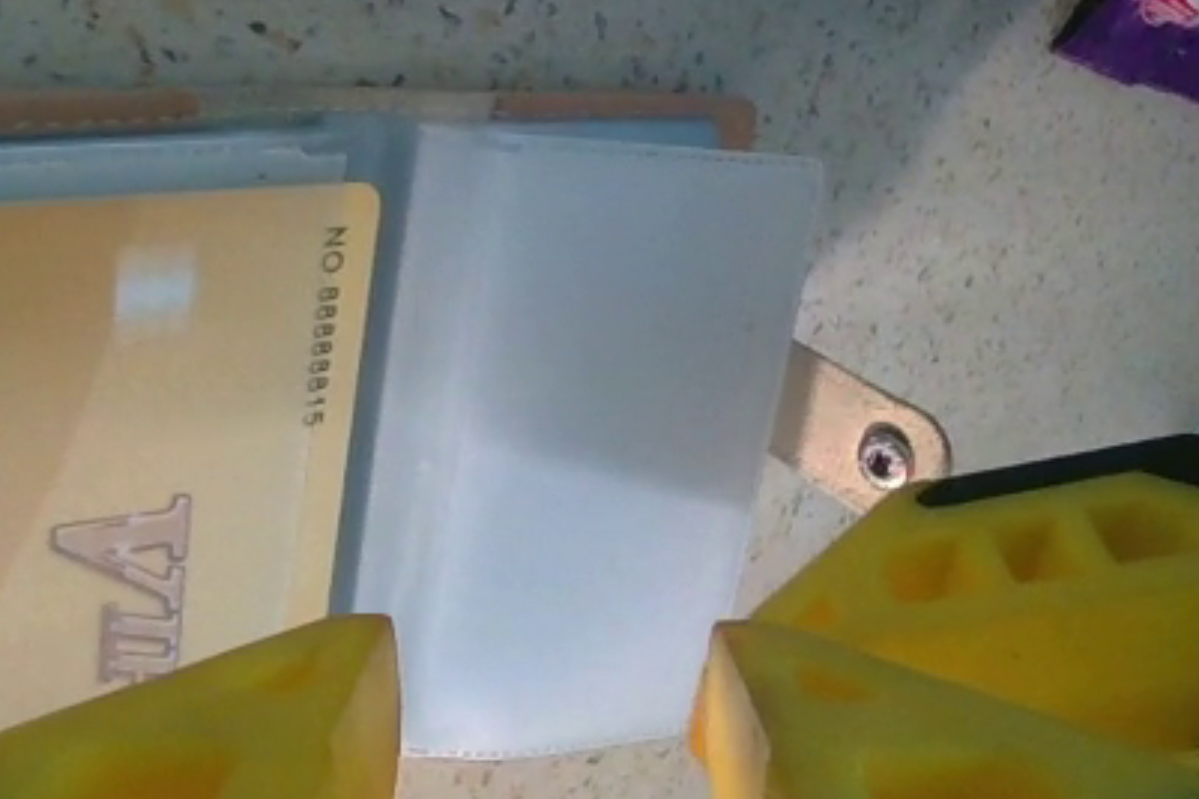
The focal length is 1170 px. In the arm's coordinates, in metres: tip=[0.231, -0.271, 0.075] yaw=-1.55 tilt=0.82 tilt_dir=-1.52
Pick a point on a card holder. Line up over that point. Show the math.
Card holder: pixel (581, 423)
Spot straight below the gripper: (197, 422)
Gap right in the image ≈ 0.053 m
Gap up in the image ≈ -0.021 m
Image right, in the arm's axes = (cos(yaw), sin(yaw)) = (cos(-1.55), sin(-1.55)) = (0.021, -1.000)
Image up, in the arm's axes = (-sin(yaw), cos(yaw)) = (1.000, 0.021)
Move = gap right × image right + gap up × image up = 0.053 × (0.021, -1.000) + (-0.021) × (1.000, 0.021) = (-0.020, -0.053) m
New position = tip + move = (0.231, -0.271) + (-0.020, -0.053) = (0.211, -0.324) m
Length of the move = √((-0.020)² + (-0.053)²) = 0.057 m
Lined up before moving (within 0.02 m)? 0.057 ≥ 0.02, so no
